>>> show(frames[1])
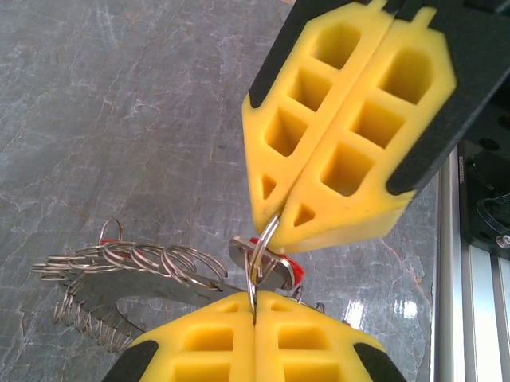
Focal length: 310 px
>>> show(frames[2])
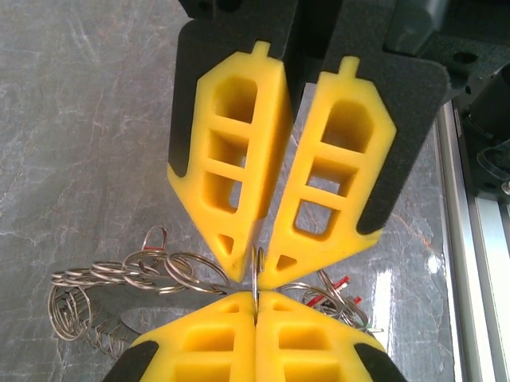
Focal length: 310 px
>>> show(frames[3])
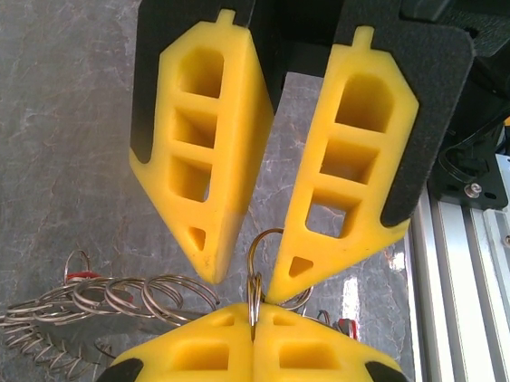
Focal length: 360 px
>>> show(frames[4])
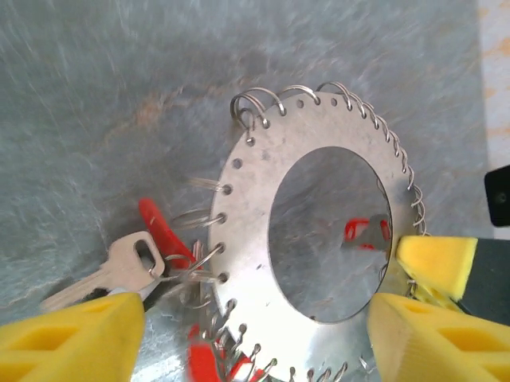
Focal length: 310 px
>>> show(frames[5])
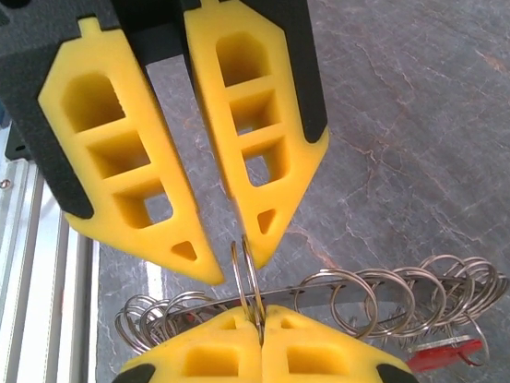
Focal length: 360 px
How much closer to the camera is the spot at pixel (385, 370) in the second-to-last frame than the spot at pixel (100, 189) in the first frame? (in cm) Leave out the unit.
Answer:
18.5
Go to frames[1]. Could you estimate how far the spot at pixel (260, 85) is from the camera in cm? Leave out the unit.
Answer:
8.5
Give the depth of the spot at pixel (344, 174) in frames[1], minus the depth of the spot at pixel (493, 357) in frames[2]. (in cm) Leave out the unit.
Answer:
-14.5
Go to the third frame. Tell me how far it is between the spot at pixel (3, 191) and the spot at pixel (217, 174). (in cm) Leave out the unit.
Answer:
25.4
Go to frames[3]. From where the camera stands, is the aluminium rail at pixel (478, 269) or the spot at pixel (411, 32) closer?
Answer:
spot at pixel (411, 32)
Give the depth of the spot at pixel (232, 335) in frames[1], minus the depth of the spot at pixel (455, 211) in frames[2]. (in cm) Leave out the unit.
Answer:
-22.5
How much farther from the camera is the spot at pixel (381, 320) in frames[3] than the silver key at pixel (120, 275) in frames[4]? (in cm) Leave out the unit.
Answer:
11.3
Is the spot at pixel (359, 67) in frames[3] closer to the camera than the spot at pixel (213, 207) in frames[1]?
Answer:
Yep
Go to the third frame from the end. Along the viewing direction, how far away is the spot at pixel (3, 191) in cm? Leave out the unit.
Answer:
26.1
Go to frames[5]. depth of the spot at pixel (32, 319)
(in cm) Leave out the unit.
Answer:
27.9
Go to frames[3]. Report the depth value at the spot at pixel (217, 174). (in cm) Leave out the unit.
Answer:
8.2
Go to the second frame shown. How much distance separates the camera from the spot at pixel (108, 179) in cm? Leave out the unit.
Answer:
29.7
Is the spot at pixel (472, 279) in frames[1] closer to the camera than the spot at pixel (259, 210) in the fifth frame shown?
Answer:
Nope
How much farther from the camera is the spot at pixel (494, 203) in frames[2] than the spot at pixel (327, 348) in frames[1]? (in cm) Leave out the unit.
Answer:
23.8
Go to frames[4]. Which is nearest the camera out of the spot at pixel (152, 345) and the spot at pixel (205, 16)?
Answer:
spot at pixel (152, 345)
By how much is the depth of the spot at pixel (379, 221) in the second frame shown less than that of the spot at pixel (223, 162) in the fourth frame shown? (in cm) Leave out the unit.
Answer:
11.8
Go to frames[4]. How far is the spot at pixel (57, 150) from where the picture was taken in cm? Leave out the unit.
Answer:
13.8
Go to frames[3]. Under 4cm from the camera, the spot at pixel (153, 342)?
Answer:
Nope
